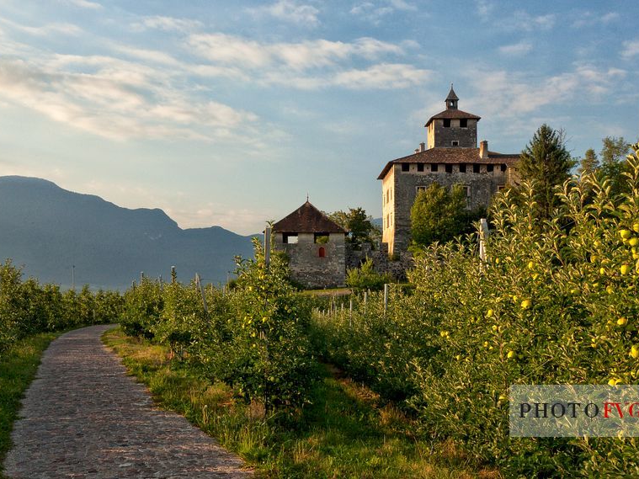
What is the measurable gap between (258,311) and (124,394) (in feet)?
16.8

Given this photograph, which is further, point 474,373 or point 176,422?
point 176,422

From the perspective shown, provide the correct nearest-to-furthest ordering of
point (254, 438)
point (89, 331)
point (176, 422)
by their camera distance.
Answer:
point (254, 438), point (176, 422), point (89, 331)

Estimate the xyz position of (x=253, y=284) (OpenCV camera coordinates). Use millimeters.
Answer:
(-1228, 834, 9805)

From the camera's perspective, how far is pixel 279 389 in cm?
939

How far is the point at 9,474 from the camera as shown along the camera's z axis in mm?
6957

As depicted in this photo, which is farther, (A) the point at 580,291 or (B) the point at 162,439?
(B) the point at 162,439

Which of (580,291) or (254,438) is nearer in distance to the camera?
(580,291)

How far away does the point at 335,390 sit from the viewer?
13.8m

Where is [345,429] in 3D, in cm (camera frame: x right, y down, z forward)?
(49, 360, 996)

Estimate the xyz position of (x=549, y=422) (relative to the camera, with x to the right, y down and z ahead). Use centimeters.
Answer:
(235, 187, 542)

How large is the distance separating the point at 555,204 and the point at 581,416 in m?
32.1

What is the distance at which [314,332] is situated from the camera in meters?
19.3

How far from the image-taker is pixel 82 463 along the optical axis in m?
7.37

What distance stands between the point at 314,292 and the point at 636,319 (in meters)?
46.3

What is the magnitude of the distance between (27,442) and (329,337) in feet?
36.3

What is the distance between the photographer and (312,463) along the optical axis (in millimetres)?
7550

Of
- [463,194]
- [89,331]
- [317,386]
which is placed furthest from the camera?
[463,194]

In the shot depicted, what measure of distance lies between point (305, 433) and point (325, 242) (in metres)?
48.9

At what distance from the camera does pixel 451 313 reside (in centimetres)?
801

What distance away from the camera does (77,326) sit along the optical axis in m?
44.7

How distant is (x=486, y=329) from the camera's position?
6.63m

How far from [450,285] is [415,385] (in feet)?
6.28
